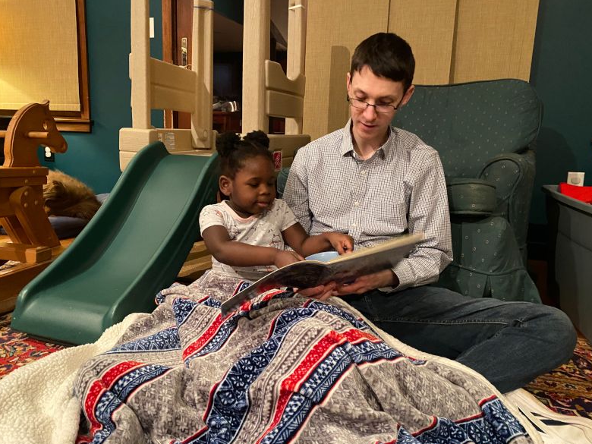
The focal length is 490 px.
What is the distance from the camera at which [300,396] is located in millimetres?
901

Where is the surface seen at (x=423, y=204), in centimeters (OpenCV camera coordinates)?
(37, -5, 141)

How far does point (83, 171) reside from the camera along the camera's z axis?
430cm

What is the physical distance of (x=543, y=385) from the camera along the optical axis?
155 centimetres

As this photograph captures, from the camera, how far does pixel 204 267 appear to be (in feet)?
8.93

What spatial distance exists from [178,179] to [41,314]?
71 centimetres

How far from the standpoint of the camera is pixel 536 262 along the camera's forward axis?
9.64 feet

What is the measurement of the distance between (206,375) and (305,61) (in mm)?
2323

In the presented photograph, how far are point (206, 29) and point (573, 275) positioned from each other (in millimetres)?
2150

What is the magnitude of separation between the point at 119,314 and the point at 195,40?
1.67 m

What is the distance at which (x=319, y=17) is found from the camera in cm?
287

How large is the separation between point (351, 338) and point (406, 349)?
0.31 meters

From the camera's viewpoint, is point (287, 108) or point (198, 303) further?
point (287, 108)

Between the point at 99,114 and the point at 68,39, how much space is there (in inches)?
26.0

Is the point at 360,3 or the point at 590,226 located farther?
the point at 360,3

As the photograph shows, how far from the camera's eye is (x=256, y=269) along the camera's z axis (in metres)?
1.48

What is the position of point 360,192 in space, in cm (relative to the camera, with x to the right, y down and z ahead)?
(19, -9, 146)

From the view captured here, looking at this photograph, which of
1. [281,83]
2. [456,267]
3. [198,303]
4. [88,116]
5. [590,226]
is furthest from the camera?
[88,116]

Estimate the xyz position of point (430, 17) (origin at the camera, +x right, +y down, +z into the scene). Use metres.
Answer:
(0.74, -1.12, 2.67)

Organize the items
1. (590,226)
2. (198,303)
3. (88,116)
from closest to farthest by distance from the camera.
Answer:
(198,303) → (590,226) → (88,116)

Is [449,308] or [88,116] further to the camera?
[88,116]

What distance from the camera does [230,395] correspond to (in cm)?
97

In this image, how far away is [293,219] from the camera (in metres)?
1.54
